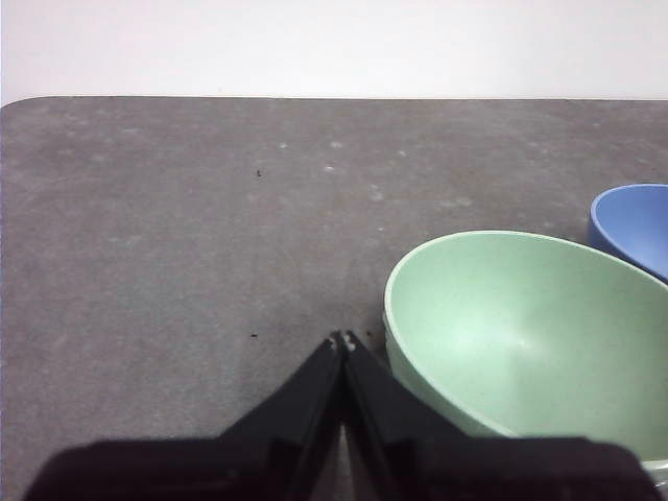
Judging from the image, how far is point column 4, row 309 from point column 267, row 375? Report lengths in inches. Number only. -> 7.4
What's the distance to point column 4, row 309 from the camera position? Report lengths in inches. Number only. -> 12.4
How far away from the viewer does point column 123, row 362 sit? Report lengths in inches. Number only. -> 11.1
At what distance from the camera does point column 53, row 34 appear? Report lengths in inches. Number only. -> 26.6
